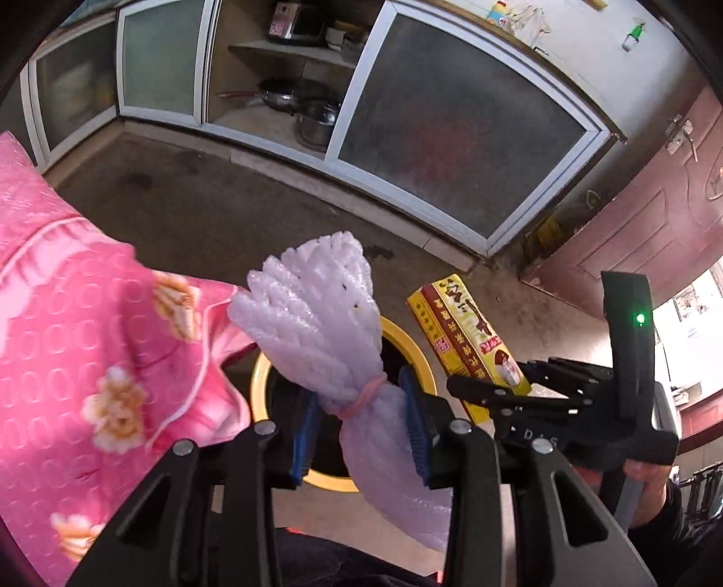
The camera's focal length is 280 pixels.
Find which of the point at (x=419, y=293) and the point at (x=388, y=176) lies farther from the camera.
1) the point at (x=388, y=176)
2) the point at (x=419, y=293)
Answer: 1
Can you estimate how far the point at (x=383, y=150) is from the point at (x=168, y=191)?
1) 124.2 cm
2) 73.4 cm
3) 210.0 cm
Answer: 2
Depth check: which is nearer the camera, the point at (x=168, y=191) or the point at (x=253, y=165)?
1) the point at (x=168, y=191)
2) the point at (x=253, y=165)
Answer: 1
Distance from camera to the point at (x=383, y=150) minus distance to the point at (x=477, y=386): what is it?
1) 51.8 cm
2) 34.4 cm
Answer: 1
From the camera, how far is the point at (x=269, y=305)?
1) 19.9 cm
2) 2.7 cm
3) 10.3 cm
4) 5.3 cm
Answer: 3
